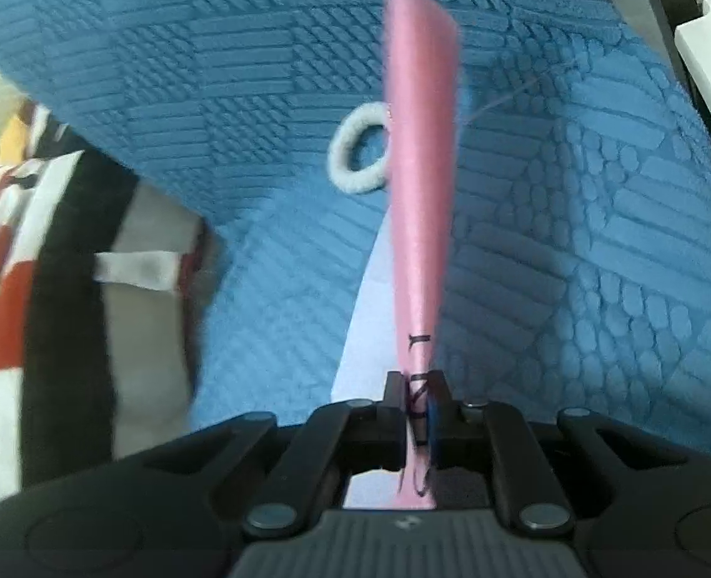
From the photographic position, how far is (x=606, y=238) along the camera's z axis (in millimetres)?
173

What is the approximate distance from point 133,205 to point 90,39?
0.546 feet

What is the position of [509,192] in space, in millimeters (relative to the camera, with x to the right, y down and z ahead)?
(77, -49, 216)

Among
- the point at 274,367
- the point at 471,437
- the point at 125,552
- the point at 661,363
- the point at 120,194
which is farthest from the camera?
the point at 120,194

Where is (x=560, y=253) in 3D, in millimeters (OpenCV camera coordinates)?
(89, -15, 186)

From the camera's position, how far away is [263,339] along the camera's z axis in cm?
31.4

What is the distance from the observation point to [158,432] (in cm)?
34.5

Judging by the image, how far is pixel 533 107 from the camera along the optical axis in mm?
221

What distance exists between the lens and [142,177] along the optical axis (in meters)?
0.360

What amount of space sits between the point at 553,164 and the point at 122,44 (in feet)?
0.933

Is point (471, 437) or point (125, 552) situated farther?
point (471, 437)

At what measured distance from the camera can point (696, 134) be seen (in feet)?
0.524

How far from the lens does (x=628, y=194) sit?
16.9 cm

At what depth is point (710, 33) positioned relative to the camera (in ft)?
0.510

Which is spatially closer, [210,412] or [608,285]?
[608,285]

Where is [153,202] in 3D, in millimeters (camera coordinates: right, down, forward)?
(-191, -77, 393)

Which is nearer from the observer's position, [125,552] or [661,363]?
[125,552]

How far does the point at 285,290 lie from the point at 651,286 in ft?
0.770

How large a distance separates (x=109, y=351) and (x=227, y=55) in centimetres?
24.3

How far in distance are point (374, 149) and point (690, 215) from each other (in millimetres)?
213

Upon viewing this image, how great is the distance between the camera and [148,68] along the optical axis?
27.0 centimetres

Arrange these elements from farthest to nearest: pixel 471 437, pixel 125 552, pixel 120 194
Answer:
pixel 120 194 > pixel 471 437 > pixel 125 552

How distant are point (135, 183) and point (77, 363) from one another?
0.174m
